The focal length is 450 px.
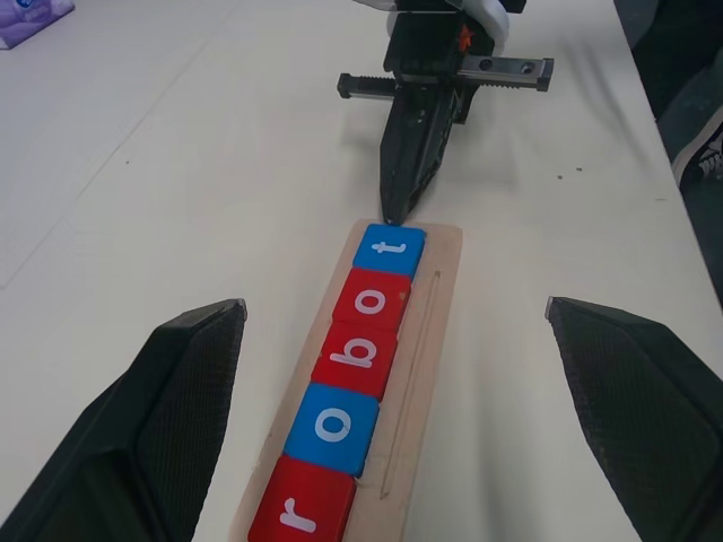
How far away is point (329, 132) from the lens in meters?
0.308

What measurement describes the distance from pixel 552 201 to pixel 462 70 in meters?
0.084

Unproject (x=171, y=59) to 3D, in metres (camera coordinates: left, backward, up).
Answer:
(0.188, -0.433, 0.210)

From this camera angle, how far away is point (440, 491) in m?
0.162

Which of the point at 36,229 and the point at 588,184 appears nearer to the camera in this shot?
the point at 588,184

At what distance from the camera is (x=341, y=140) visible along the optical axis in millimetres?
300

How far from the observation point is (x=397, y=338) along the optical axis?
0.195 meters

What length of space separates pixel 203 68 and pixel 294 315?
11.97 inches

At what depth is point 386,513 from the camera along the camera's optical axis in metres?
0.156

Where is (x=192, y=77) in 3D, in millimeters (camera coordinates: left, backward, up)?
(154, -400, 178)

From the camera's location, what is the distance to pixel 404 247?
22.2 centimetres

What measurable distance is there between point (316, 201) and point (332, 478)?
0.524 ft

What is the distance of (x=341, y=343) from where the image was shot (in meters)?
0.195

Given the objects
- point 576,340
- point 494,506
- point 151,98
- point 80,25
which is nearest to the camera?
point 576,340

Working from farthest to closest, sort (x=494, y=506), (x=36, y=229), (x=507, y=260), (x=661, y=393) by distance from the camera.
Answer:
(x=36, y=229)
(x=507, y=260)
(x=494, y=506)
(x=661, y=393)

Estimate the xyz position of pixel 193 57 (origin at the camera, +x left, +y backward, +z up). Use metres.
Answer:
(0.163, -0.428, 0.210)

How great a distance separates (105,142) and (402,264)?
28.4cm

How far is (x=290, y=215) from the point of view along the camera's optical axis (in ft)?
0.867

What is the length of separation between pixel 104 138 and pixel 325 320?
0.912ft

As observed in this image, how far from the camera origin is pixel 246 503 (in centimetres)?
16.8

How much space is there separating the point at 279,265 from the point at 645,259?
7.19 inches

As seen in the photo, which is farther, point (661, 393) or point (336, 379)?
point (336, 379)
